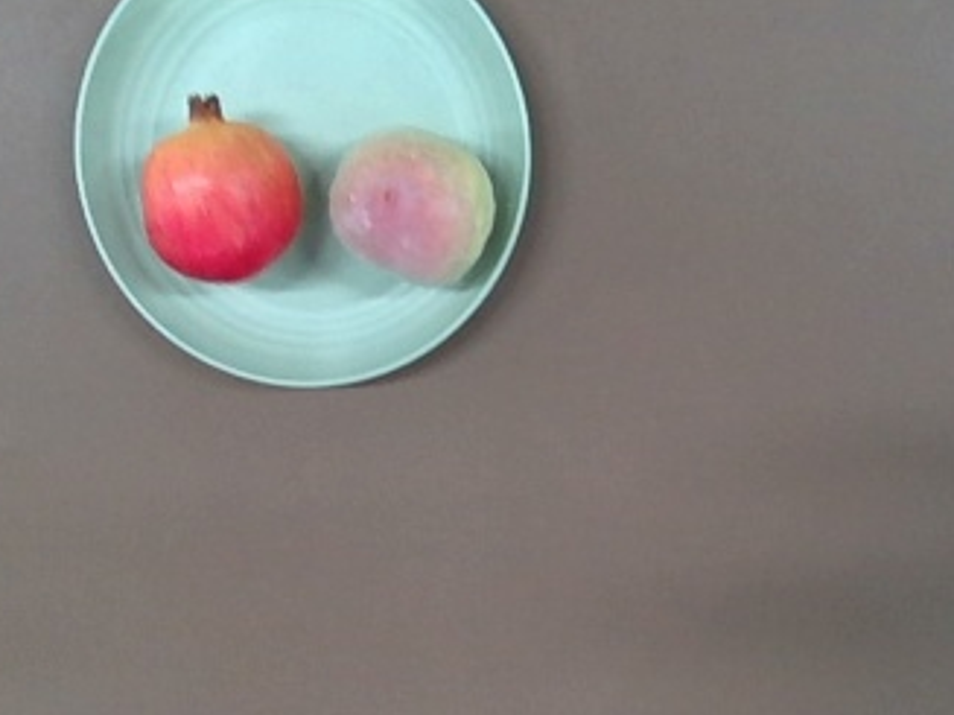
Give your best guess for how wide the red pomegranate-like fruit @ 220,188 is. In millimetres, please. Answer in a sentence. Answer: Edge to edge, the red pomegranate-like fruit @ 220,188 spans 76 mm.
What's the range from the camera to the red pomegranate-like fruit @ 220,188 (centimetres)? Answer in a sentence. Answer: In camera coordinates, the red pomegranate-like fruit @ 220,188 has a depth of 51.8 cm.
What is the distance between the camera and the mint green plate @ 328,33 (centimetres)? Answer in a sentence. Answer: The mint green plate @ 328,33 lies at roughly 56.5 cm from the camera.
